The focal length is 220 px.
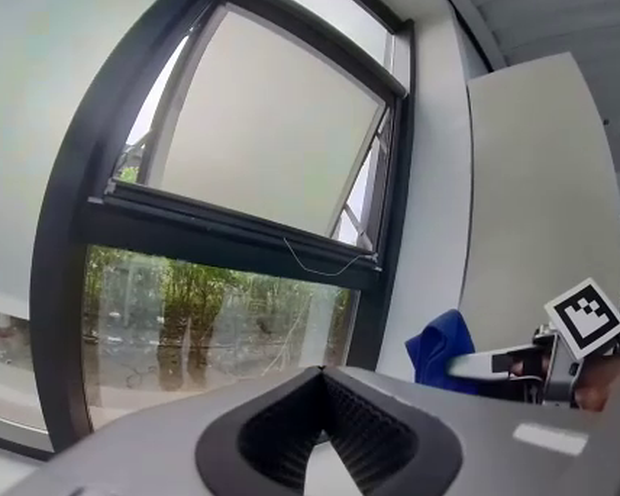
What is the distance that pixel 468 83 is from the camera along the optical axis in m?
0.62

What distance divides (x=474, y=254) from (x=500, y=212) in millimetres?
143

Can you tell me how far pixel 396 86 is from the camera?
809mm

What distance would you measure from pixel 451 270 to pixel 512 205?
10.18 inches

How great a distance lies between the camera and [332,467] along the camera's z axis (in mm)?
528

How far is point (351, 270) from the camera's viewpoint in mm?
704

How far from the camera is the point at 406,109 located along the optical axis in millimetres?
838

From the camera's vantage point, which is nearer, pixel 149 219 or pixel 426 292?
pixel 149 219

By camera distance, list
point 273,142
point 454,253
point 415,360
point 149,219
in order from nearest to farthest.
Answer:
point 415,360, point 149,219, point 454,253, point 273,142

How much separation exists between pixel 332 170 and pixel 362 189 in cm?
15.6

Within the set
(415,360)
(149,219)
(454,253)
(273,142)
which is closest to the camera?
(415,360)

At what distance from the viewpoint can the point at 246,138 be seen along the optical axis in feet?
2.37

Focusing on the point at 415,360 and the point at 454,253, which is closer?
the point at 415,360

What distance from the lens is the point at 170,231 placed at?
0.43 metres

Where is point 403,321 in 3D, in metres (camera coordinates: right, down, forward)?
(0.317, 0.248, 0.679)

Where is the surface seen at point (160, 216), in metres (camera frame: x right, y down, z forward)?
(-0.310, -0.068, 0.410)

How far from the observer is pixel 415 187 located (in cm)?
77.2

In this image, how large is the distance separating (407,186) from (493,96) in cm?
46.4

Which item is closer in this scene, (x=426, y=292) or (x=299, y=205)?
(x=426, y=292)

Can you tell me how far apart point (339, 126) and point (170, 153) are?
653mm

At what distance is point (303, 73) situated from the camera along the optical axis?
0.74m

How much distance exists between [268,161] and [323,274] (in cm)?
45.7

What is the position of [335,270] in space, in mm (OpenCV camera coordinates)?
(77, 69, 664)
